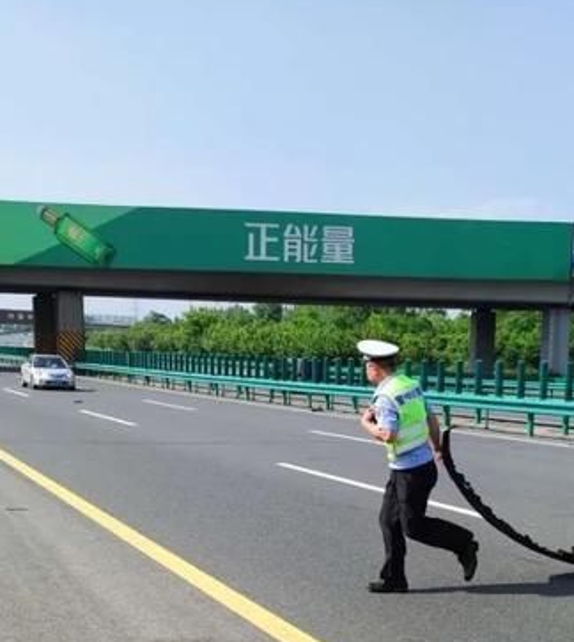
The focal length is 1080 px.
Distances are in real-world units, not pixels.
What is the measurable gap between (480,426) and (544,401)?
3.78 m

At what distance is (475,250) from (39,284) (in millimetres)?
23304

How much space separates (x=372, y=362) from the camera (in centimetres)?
750

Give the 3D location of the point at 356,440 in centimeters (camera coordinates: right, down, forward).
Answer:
(130, 222, 1991)

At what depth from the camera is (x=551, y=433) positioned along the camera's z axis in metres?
23.9

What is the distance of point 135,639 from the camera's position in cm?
593

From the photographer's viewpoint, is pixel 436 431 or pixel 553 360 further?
pixel 553 360

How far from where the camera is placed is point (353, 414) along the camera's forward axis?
30044 mm

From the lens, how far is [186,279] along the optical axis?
58.2 meters

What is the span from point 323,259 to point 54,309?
1729cm

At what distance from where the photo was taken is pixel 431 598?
23.3ft

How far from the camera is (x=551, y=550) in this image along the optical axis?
27.4 feet

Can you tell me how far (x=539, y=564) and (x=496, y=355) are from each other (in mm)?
61100

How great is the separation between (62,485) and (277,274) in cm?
4471

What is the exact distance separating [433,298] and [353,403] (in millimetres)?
28593

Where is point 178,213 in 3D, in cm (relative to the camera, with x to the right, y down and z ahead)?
(-546, -534, 5604)

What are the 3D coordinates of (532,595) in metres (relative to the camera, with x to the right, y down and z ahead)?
(1.69, 1.88, 7.20)

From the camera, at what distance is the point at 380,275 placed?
56588 mm

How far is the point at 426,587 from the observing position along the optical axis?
746 centimetres
